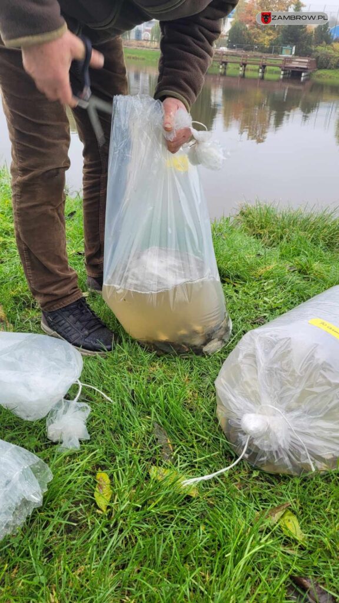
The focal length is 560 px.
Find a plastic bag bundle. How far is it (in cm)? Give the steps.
Pixel: (159, 239)
Edges: (130, 98), (183, 351)
Size in pixels = sqrt((183 - 130)^2 + (351 - 98)^2) = 258 px
Real size ≈ 78.1 cm
Depth = focal length * real size / size in pixels = 560 * 78.1 / 258 = 169.5 cm
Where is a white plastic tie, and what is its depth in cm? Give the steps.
Pixel: (220, 470)
Edges: (183, 485), (249, 441)
Size in pixels = sqrt((249 - 183)^2 + (485 - 441)^2) = 79 px
Real size ≈ 19.0 cm
Depth = focal length * real size / size in pixels = 560 * 19.0 / 79 = 134.7 cm
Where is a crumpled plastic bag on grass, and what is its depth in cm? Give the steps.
Pixel: (68, 423)
Edges: (63, 447), (73, 400)
Size in pixels = sqrt((73 - 63)^2 + (447 - 400)^2) = 48 px
Real size ≈ 12.2 cm
Depth = focal length * real size / size in pixels = 560 * 12.2 / 48 = 142.3 cm
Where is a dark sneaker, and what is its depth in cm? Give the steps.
Pixel: (79, 328)
Edges: (43, 311), (112, 345)
Size in pixels = sqrt((112 - 43)^2 + (345 - 311)^2) = 77 px
Real size ≈ 24.4 cm
Depth = focal length * real size / size in pixels = 560 * 24.4 / 77 = 177.5 cm
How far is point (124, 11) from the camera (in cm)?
152.1
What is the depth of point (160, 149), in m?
1.663
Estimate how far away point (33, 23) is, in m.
1.235
